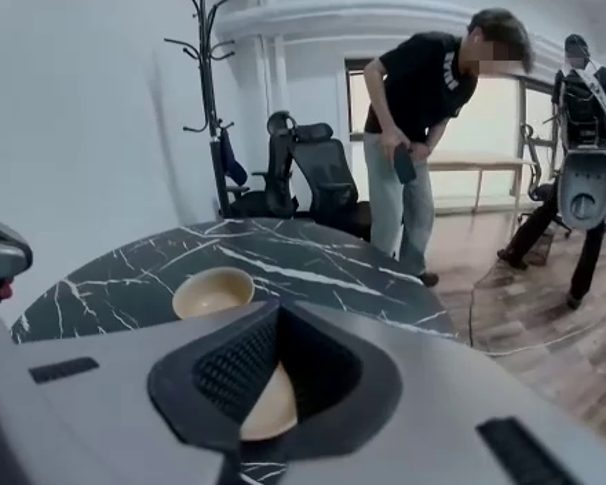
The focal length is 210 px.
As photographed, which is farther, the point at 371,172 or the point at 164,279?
the point at 371,172

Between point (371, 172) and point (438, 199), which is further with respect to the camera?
point (438, 199)

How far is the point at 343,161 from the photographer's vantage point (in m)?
1.60

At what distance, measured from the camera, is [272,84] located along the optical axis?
1631mm

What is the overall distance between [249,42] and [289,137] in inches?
49.40

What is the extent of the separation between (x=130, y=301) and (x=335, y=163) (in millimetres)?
1560

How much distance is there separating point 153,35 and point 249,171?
152.3 cm

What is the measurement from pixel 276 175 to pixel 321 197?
363 millimetres

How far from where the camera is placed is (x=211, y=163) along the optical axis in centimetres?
138.7

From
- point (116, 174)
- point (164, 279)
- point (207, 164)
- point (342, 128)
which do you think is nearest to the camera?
point (164, 279)

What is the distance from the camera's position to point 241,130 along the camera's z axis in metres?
1.85

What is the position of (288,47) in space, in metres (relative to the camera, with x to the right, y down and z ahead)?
(-0.105, -1.982, 1.551)

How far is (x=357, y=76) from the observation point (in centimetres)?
186.0

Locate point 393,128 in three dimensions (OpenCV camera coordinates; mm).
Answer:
(386, -454, 748)

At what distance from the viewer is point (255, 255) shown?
0.46m

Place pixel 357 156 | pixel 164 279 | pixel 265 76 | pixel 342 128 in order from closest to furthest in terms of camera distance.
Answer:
pixel 164 279 < pixel 265 76 < pixel 342 128 < pixel 357 156

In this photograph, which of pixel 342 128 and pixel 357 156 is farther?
pixel 357 156

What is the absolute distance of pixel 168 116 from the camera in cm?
88.0

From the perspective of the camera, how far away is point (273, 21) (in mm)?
1126

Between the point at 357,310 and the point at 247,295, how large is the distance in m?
0.17

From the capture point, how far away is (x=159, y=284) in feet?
1.20

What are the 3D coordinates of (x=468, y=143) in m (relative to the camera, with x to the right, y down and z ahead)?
(2.161, -1.138, 2.100)

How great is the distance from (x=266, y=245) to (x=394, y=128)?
2.337 ft
